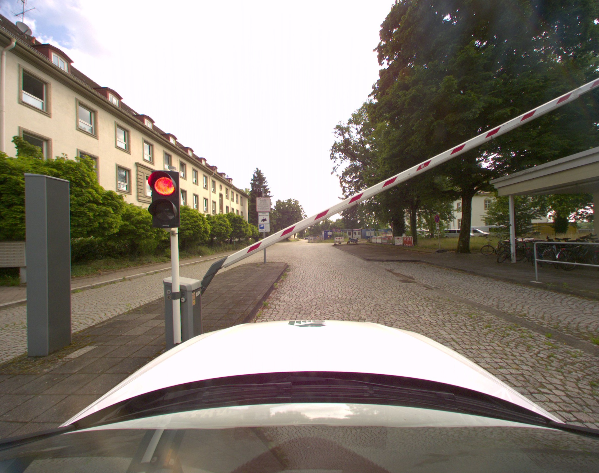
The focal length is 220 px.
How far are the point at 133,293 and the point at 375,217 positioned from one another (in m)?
35.6

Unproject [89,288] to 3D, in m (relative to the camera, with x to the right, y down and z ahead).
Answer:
(-8.24, 2.04, 8.62)

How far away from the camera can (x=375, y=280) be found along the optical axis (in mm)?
8118

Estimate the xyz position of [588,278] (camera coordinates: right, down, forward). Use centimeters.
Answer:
(811, 123, 638)

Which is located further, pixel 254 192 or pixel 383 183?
pixel 254 192

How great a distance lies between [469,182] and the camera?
1319 cm

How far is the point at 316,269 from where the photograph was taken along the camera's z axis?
10903mm

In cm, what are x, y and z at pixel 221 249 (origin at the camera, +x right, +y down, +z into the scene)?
(-961, 168, 2635)

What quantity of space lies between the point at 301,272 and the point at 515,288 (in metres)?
7.10

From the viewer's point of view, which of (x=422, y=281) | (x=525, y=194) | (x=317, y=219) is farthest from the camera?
(x=525, y=194)

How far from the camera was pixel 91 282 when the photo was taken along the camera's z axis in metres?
9.21

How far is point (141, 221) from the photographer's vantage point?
13546 mm

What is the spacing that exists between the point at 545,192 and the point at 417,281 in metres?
7.35

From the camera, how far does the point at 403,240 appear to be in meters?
26.2

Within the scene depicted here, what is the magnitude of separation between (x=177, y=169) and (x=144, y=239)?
553 inches

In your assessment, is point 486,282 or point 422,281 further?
point 422,281

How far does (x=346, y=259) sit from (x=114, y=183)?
1931cm

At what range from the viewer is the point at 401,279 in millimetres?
8587

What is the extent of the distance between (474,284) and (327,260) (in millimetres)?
9049

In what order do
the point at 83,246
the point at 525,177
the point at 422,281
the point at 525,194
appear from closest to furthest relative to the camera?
1. the point at 422,281
2. the point at 525,177
3. the point at 525,194
4. the point at 83,246

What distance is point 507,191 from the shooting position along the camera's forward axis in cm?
988

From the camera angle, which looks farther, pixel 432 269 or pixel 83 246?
pixel 83 246

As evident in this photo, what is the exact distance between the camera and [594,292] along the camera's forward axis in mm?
5095
